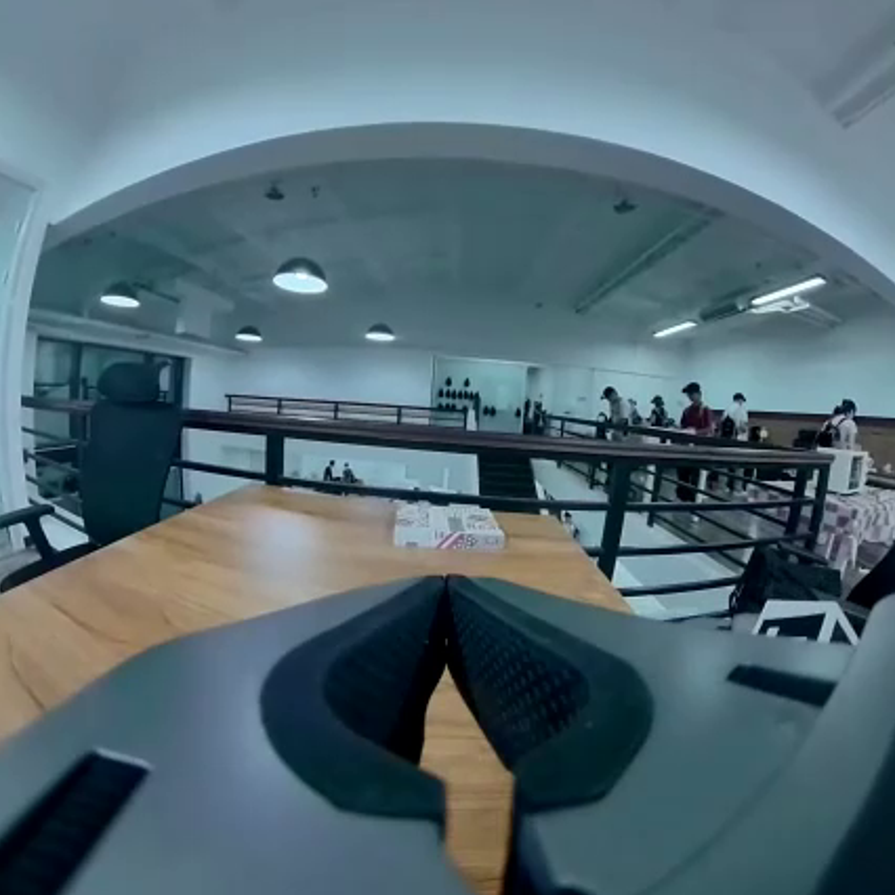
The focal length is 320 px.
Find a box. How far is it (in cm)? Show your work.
Pixel: (450, 524)
Opposite edges: (393, 526), (498, 526)
Span in the image = 498 - 393 = 105 px
True span ~ 25.6 cm
Depth = focal length * true span / span in the image = 320 * 25.6 / 105 = 78.0 cm
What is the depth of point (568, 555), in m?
0.69
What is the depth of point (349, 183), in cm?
314.7
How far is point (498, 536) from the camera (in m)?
0.71
